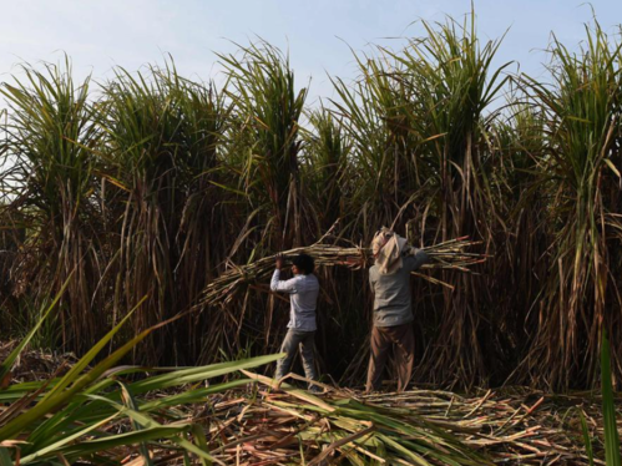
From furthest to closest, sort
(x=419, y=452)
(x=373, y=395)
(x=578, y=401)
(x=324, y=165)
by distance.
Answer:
(x=324, y=165), (x=578, y=401), (x=373, y=395), (x=419, y=452)

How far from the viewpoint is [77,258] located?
5.58 meters

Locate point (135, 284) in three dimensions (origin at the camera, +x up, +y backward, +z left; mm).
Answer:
(-395, -5499, 1343)

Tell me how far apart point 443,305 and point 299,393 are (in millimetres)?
3367

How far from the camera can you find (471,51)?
5287 mm

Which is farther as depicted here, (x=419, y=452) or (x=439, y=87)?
(x=439, y=87)

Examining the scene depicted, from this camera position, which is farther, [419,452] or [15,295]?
[15,295]

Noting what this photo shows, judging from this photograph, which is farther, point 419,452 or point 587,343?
point 587,343

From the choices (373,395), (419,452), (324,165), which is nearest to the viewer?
(419,452)

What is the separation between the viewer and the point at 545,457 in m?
3.16

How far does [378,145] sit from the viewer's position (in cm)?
550

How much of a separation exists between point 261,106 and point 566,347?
2.79 metres

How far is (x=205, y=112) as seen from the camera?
5802mm

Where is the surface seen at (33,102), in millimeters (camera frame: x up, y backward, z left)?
(1068, -5868, 2278)

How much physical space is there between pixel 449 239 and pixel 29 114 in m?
3.52

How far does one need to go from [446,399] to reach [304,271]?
1.36m

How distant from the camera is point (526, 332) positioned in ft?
17.3

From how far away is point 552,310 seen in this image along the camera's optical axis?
5.10m

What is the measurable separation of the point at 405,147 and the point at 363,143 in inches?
13.5

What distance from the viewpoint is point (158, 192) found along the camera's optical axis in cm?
568

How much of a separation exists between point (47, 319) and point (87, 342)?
0.36m

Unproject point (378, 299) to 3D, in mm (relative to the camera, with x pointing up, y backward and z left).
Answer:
(-471, -5141, -474)

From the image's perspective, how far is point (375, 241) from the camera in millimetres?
5109
